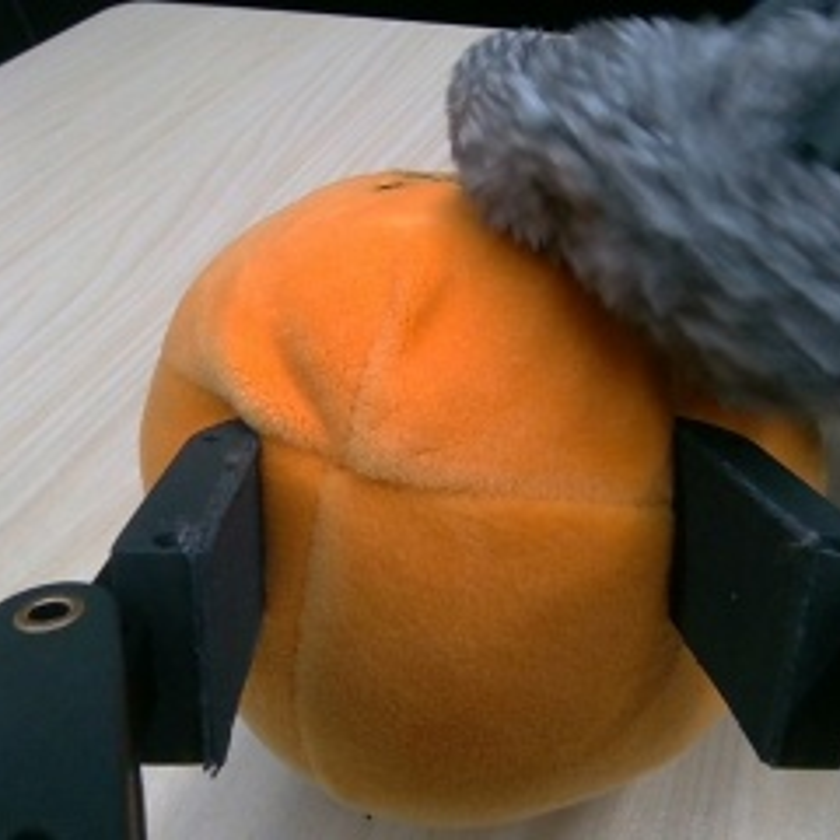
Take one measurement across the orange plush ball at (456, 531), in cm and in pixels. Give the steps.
True size ≈ 9.1 cm
Endpoints: (170, 333), (720, 714)
Size in pixels = √((720 - 170)² + (714 - 333)²) = 669 px
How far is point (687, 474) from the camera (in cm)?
8.7
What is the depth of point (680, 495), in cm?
8.8
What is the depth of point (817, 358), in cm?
9.4
